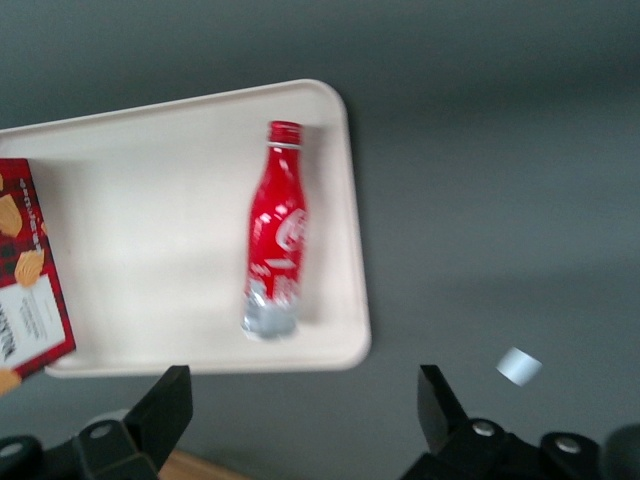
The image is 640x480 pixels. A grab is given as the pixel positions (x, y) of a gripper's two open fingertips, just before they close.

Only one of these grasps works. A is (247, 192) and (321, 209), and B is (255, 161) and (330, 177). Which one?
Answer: A

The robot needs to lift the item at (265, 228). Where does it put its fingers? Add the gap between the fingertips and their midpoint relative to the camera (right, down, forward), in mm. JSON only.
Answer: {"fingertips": [[243, 227], [318, 236]], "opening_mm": 72, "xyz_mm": [-41, -8, 359]}

